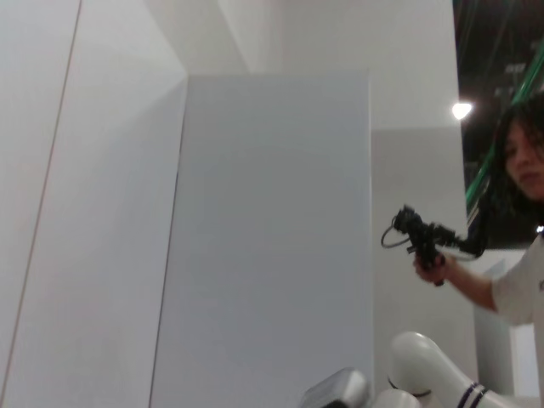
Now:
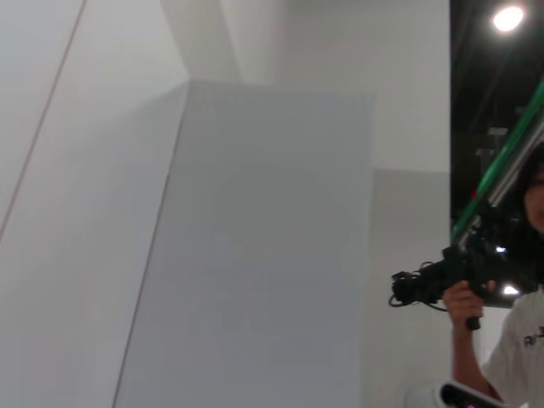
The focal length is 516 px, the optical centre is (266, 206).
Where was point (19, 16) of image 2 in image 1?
[17, 64]
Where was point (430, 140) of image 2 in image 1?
[438, 94]
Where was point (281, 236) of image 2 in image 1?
[288, 219]
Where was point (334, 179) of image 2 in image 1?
[334, 159]
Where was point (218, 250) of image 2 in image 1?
[231, 238]
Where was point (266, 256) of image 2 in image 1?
[276, 239]
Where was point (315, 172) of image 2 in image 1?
[316, 154]
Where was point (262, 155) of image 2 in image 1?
[263, 143]
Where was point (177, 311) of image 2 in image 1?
[199, 298]
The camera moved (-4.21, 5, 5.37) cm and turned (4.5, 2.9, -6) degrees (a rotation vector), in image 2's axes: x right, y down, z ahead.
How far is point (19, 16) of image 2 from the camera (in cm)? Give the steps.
In image 1: (17, 64)
Lens distortion: small
Without the rotation = (17, 64) rotated by (-4.5, -2.9, 6) degrees = (4, 77)
Parallax in y = 77 - 16 = 61 px
Pixels from centre = 77 - 206 = -129 px
Depth = (focal length * move down - pixels from centre * move ahead) / parallax = (516 * 5 - (-129) * 5.37) / 61 = (2580 - (-692.73)) / 61 = 3272.73 / 61 = 53.7 cm
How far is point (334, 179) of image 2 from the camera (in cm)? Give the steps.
In image 1: (334, 159)
Lens distortion: small
Without the rotation = (334, 159) rotated by (-4.5, -2.9, 6) degrees = (310, 206)
Parallax in y = 206 - 179 = 27 px
Pixels from centre = 206 - 206 = 0 px
Depth = (focal length * move down - pixels from centre * move ahead) / parallax = (516 * 5 - 0 * 5.37) / 27 = (2580 - 0) / 27 = 2580 / 27 = 95.6 cm
